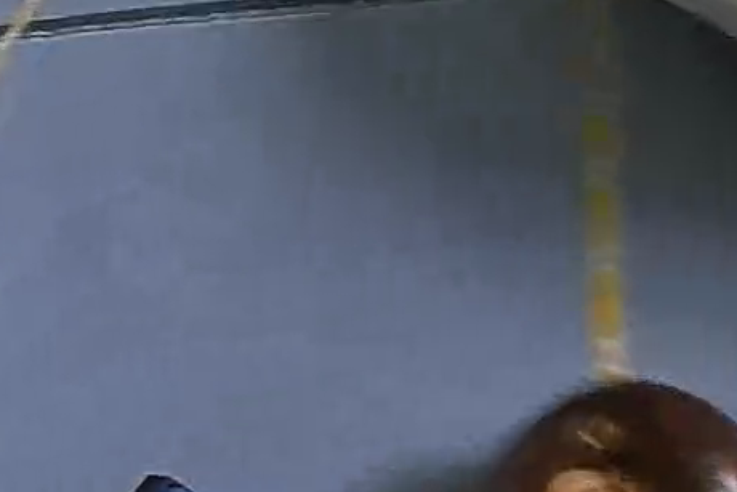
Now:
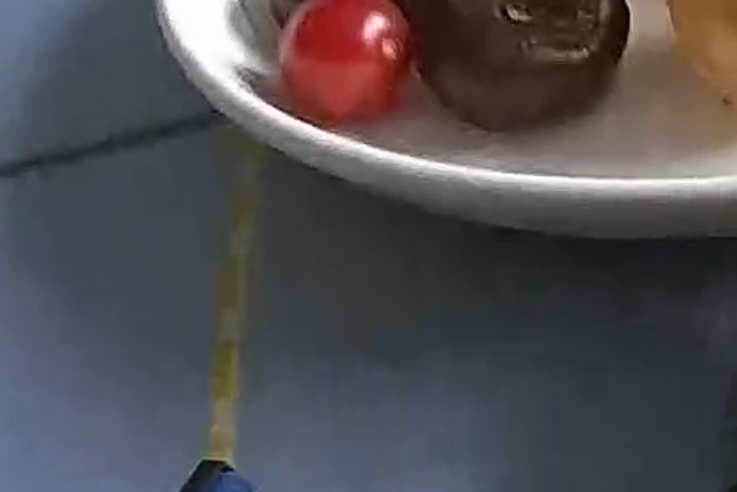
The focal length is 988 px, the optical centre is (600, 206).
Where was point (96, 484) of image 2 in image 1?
[453, 313]
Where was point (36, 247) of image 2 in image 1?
[343, 77]
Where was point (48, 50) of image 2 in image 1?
out of view
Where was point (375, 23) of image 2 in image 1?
out of view
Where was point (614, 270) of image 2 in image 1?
out of view
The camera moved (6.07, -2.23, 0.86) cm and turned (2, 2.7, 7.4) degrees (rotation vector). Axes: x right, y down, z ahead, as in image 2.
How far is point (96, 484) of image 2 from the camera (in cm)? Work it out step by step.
Match in image 1: (453, 313)
Lens distortion: too large to triangulate
Depth by eye ≈ 15.6 cm
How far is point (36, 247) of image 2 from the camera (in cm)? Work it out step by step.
Match in image 1: (343, 77)
Lens distortion: too large to triangulate
Depth by eye ≈ 20.0 cm
